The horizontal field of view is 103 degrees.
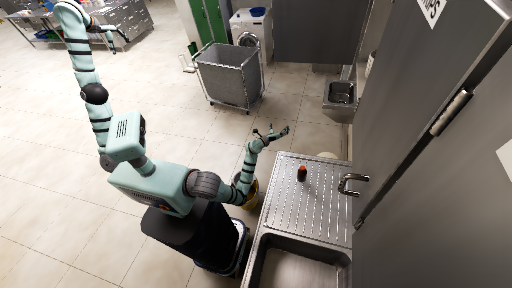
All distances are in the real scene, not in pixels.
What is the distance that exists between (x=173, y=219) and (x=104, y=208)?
196.1cm

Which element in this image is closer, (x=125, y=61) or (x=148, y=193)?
(x=148, y=193)

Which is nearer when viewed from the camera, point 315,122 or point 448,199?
point 448,199

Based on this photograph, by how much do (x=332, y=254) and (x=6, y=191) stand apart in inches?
161.74

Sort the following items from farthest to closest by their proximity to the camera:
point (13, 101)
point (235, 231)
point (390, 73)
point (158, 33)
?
point (158, 33)
point (13, 101)
point (235, 231)
point (390, 73)

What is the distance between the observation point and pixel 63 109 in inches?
151.70

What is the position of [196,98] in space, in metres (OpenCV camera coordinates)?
(-1.044, -0.799, 3.590)

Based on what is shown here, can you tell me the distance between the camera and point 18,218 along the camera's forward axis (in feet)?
8.079

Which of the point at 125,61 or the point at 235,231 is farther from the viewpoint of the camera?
the point at 125,61

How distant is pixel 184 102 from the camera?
3556 mm

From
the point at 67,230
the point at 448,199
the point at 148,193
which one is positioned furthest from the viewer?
the point at 67,230

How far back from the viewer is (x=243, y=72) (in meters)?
2.621

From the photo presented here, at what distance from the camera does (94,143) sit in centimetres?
315.4

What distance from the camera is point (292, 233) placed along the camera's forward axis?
115.8 cm

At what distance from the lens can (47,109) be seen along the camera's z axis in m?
3.917

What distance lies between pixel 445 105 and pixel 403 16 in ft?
0.780

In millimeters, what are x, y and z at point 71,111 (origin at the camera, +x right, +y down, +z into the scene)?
(-3409, -601, 3780)

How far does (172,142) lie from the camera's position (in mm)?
2975

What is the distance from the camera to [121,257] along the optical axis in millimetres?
2041

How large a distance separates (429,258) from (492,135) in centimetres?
11.6

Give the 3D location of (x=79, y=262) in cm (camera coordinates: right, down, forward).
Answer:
(-177.5, 119.2, 205.7)

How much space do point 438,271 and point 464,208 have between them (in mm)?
59

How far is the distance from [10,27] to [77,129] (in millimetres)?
8983
